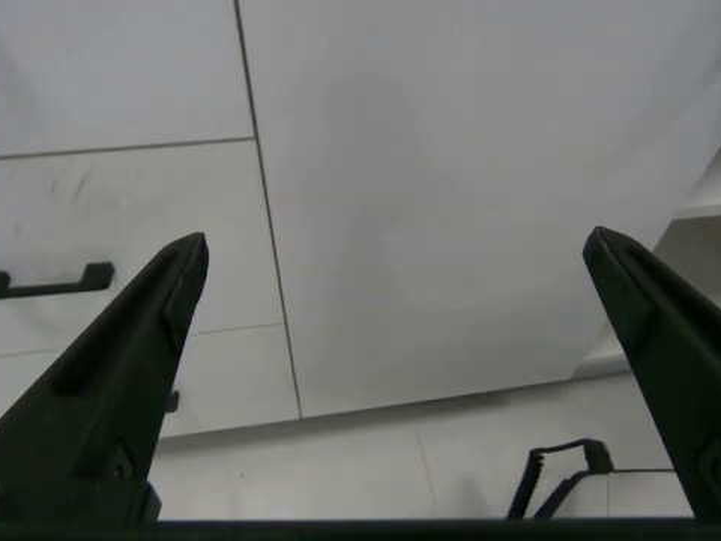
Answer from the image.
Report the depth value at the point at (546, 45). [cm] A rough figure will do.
It's 34 centimeters away.
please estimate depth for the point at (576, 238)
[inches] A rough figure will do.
It's roughly 19 inches from the lens.
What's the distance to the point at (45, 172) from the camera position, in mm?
The point at (45, 172) sits about 346 millimeters away.
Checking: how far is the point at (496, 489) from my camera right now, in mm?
That's 707 millimeters.
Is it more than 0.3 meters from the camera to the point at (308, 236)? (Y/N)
Y
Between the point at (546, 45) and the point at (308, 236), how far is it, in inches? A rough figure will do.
Estimated: 9 inches.
